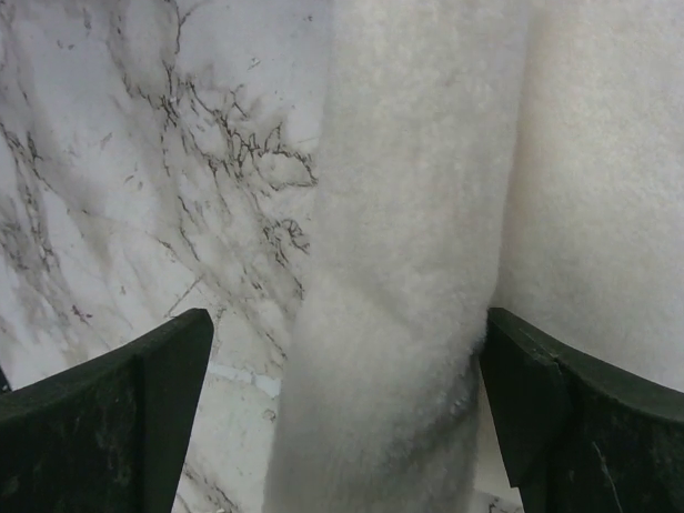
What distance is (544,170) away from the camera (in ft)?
0.441

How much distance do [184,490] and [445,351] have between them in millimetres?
172

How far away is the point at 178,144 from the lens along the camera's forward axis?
8.31 inches

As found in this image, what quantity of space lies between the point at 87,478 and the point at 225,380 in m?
0.129

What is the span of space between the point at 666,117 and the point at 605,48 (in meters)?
0.024

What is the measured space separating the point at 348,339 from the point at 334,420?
21 millimetres

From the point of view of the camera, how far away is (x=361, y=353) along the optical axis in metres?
0.117

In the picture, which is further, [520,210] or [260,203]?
[260,203]

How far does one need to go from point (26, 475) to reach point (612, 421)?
0.278ft

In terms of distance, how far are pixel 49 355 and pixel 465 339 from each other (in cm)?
23.5

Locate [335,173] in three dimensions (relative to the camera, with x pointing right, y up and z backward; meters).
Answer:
(-0.001, 0.020, -0.117)

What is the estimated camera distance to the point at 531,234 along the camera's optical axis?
141 millimetres

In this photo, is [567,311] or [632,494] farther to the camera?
[567,311]

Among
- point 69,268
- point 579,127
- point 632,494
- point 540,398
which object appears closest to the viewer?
point 632,494

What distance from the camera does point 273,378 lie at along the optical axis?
20.1cm

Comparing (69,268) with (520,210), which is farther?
(69,268)

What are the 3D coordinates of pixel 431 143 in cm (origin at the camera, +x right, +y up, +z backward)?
(2.1, 2.6, -10.9)

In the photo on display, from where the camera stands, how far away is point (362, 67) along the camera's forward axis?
10.9cm

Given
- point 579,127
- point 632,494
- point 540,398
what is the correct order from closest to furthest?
point 632,494
point 540,398
point 579,127

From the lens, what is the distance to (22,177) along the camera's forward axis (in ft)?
0.842

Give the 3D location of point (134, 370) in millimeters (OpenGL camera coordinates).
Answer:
(-42, -23, -100)

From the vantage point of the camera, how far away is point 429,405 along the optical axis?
0.383 feet

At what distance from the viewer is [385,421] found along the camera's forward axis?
117mm
